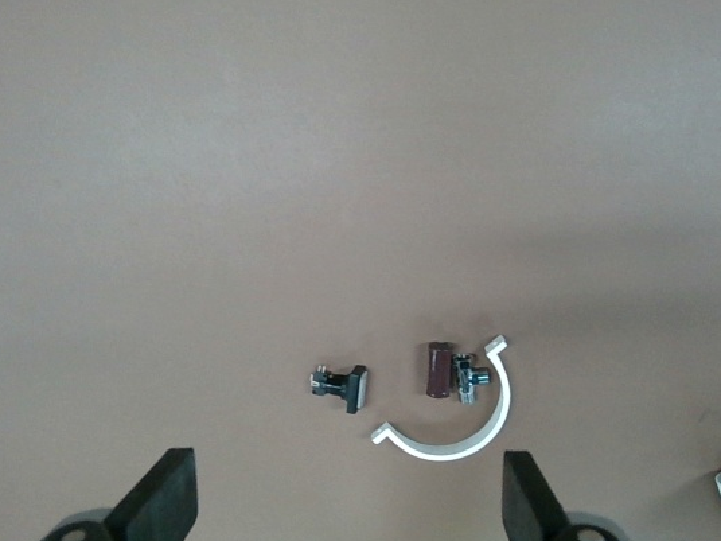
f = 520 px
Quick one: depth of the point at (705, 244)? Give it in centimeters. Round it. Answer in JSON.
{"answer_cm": 58}
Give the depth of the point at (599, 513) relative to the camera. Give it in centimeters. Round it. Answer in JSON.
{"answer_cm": 64}
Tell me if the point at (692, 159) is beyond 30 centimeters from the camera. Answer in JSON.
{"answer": true}
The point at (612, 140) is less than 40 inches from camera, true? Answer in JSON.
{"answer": true}
